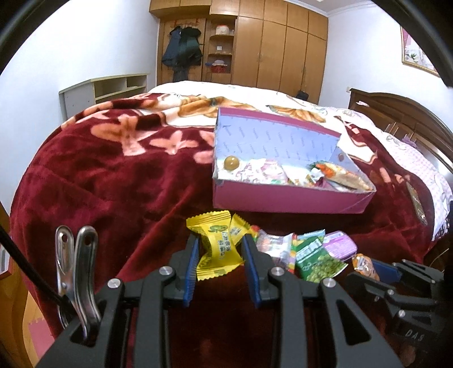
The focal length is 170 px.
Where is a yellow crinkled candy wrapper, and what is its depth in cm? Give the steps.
Pixel: (220, 233)
Endpoints: (215, 211), (228, 272)
Apparent span = √((228 - 215)² + (272 - 211)²) = 62 px
Physical span ≈ 4.4 cm
Distance from the camera = focal length · physical span / apparent span = 170 · 4.4 / 62 = 12.1 cm
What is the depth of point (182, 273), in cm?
7.8
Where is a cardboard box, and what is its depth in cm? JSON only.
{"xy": [246, 134], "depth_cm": 31.8}
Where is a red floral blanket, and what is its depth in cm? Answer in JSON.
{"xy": [124, 173], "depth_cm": 23.1}
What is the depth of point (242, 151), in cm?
34.2
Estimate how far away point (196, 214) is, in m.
0.204
